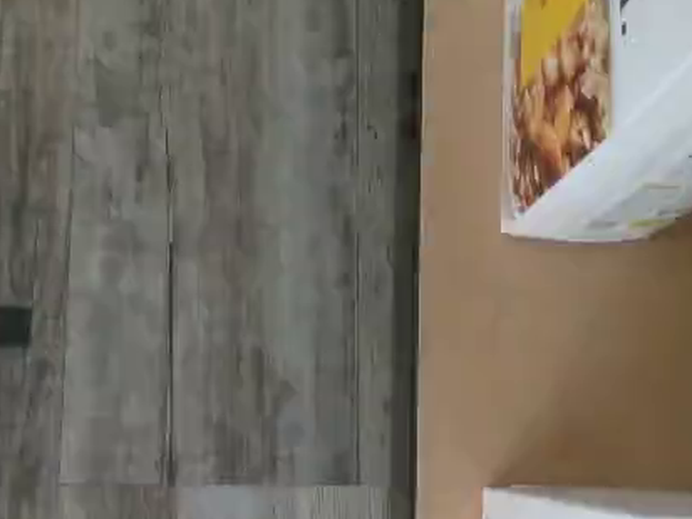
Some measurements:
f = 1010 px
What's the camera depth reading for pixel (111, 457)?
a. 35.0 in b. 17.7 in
b

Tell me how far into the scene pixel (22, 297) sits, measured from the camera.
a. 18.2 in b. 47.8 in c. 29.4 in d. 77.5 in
a

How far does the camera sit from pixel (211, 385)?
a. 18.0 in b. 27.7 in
a

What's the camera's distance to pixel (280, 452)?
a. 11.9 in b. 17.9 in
b

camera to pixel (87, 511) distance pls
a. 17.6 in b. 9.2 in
a

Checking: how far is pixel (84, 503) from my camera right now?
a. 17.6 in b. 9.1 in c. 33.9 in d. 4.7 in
a

